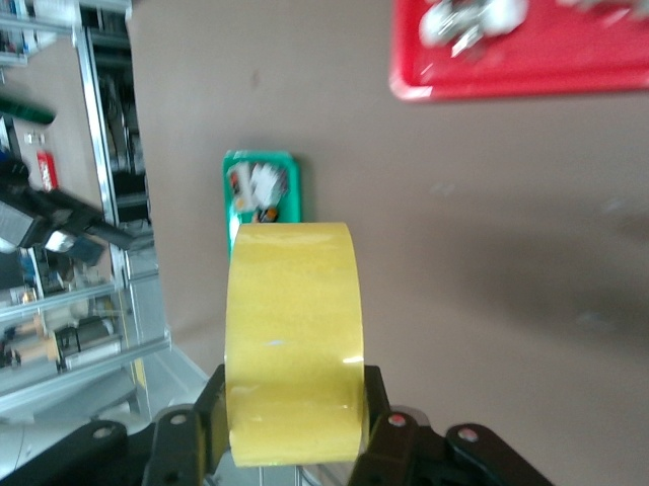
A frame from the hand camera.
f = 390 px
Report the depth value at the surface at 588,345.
45.1 centimeters
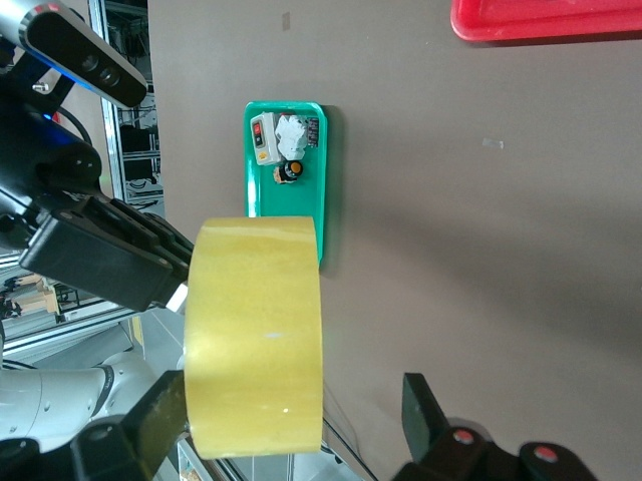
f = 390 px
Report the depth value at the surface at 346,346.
80.7 centimeters
